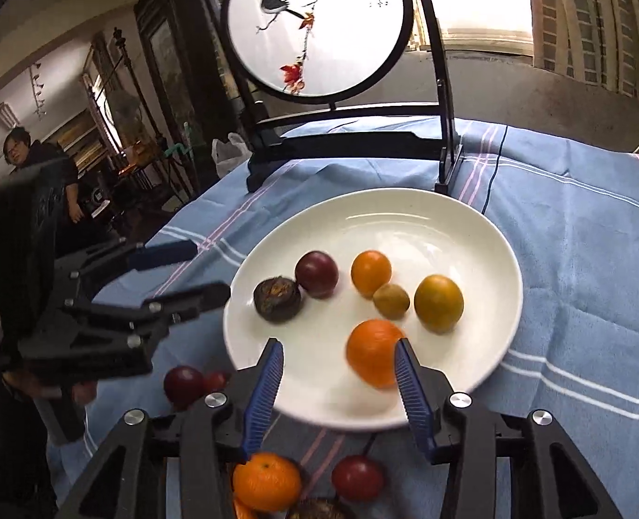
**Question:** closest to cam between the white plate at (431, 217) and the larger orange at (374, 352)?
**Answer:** The larger orange

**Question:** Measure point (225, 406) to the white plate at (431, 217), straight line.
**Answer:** Around 267 millimeters

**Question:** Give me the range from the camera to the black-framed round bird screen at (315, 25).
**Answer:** Around 303 millimeters

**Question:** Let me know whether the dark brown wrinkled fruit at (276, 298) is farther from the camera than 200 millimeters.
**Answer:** Yes

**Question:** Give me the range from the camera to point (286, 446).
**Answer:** Around 175 millimeters

